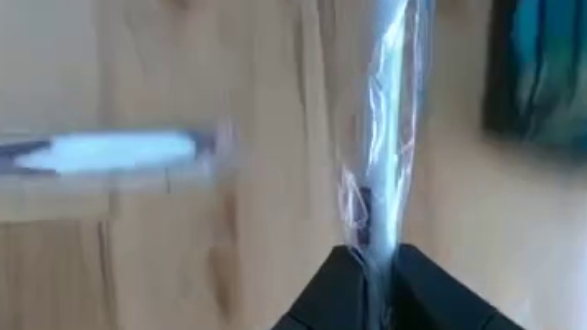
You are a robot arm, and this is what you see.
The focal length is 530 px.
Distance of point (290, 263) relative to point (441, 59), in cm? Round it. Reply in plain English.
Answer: From point (441, 59) to point (290, 263) it is 13 cm.
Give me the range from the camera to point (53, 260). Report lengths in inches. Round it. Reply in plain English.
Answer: From where the picture was taken, point (53, 260) is about 7 in away.
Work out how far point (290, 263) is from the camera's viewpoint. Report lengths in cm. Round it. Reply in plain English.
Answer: Point (290, 263) has a depth from the camera of 22 cm.
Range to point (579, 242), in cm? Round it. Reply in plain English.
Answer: The depth of point (579, 242) is 27 cm.
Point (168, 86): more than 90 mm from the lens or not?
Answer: Yep
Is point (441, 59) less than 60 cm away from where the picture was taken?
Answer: Yep
